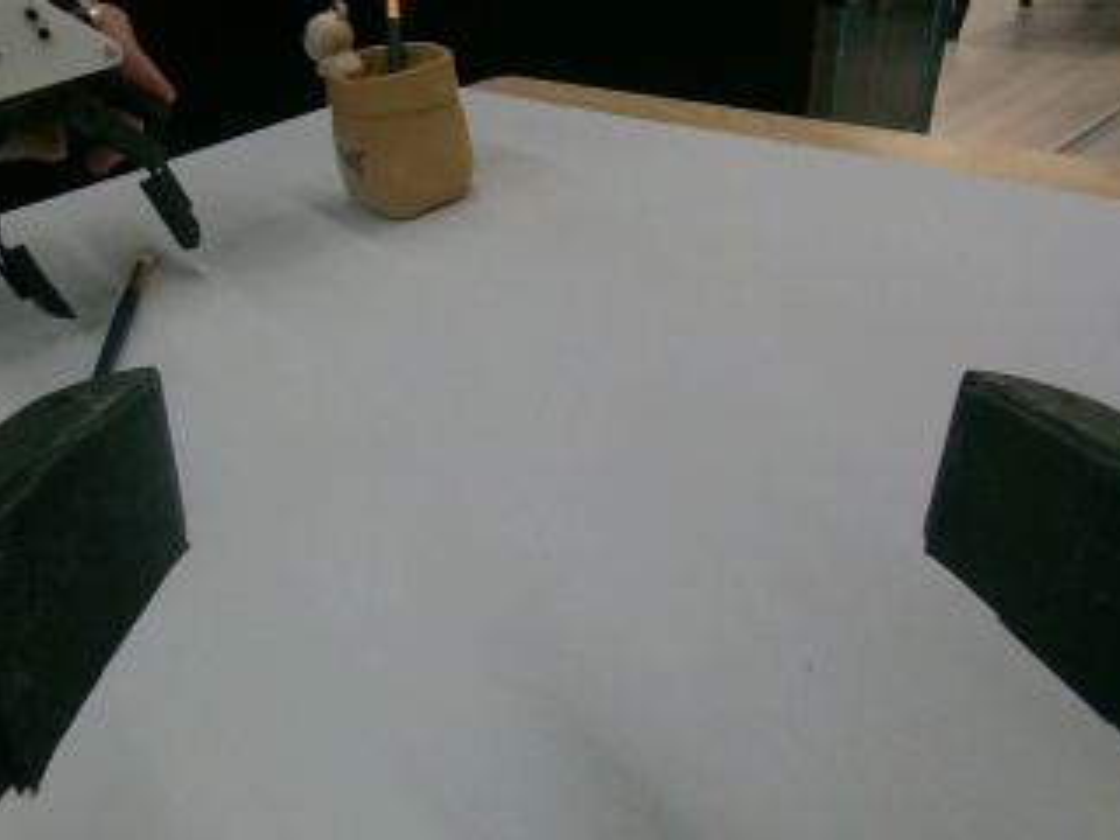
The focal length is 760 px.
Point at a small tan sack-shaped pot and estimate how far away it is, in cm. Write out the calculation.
Position in the image: (404, 148)
Edges: (338, 142), (462, 117)
Apparent size = sqrt((462 - 338)^2 + (142 - 117)^2) = 126 px
True size ≈ 6.9 cm
Depth = focal length * true size / apparent size = 760 * 6.9 / 126 = 41.6 cm
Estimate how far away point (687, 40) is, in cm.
142.1
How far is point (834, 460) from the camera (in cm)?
22.7
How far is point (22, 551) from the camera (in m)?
0.063
